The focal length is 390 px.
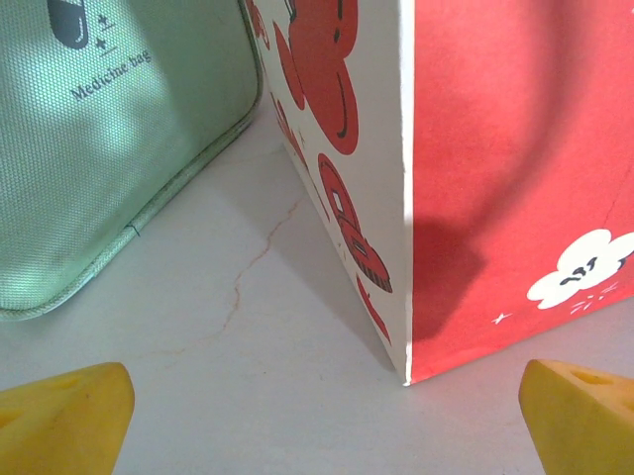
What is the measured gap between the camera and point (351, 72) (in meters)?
0.081

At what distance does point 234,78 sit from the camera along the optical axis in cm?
29.2

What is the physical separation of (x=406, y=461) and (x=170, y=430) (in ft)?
0.320

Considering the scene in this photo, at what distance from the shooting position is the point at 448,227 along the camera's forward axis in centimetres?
9.1

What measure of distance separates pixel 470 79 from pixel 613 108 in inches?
1.40

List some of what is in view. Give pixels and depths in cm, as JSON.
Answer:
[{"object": "red paper bag", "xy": [495, 178], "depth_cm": 8.3}]

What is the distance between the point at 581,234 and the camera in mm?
105

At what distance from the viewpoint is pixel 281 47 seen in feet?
0.423

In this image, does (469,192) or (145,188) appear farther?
(145,188)

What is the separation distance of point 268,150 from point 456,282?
22.0 centimetres

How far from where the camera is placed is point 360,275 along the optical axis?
0.513 feet

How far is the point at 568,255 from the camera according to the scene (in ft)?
0.364

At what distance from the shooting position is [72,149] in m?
0.200

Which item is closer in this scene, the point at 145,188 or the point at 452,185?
the point at 452,185

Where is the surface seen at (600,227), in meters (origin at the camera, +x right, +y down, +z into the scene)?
(0.078, -0.003, 0.106)

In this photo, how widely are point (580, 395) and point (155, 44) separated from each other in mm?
256

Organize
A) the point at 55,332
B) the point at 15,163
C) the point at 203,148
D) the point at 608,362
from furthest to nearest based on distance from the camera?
the point at 203,148 → the point at 55,332 → the point at 15,163 → the point at 608,362

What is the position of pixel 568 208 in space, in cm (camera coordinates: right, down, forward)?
(6.2, -0.7, 9.6)
